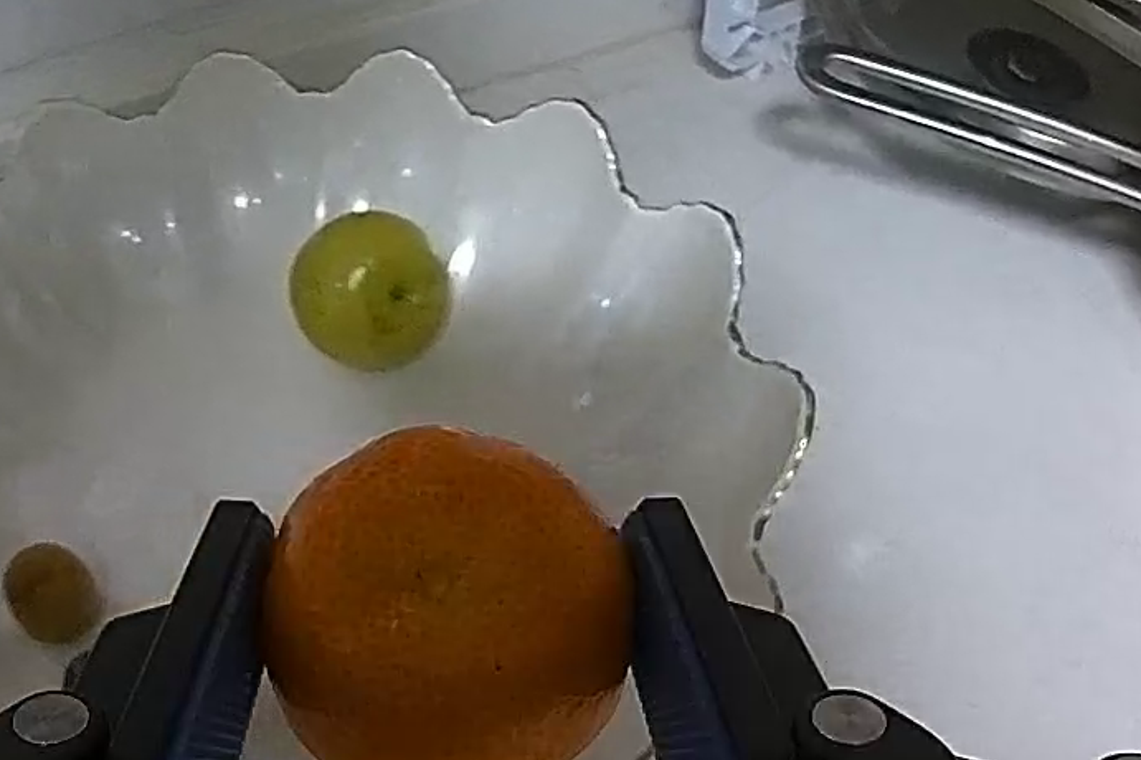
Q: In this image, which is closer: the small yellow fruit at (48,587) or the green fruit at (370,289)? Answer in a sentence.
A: In the comparison between the small yellow fruit at (48,587) and the green fruit at (370,289), the closer to the camera is the small yellow fruit.
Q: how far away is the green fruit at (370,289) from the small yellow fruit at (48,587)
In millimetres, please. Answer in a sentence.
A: The distance from the small yellow fruit at (48,587) to the green fruit at (370,289) is 125 millimeters.
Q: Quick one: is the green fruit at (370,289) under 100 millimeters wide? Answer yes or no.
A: yes
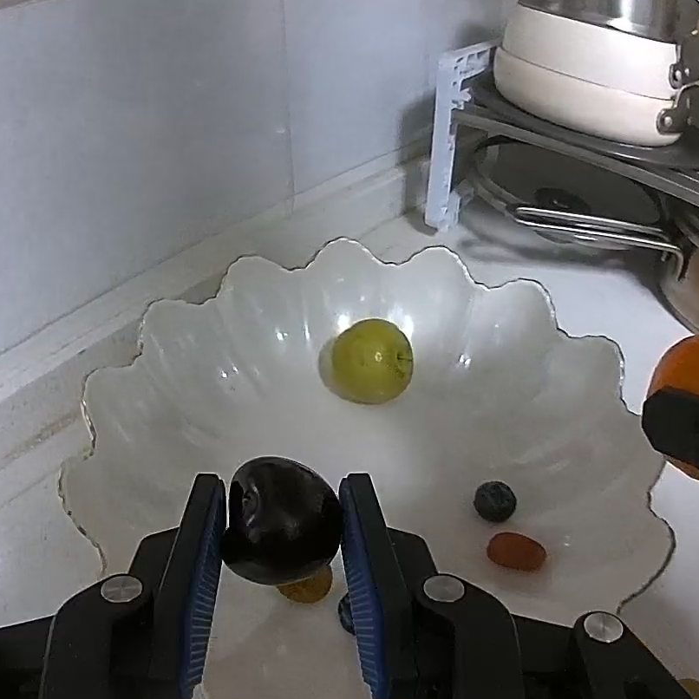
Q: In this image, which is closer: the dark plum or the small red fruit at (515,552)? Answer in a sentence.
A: In the comparison between the dark plum and the small red fruit at (515,552), the closer to the camera is the dark plum.
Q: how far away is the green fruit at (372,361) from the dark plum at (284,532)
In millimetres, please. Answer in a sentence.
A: The distance from the dark plum to the green fruit at (372,361) is 194 millimeters.
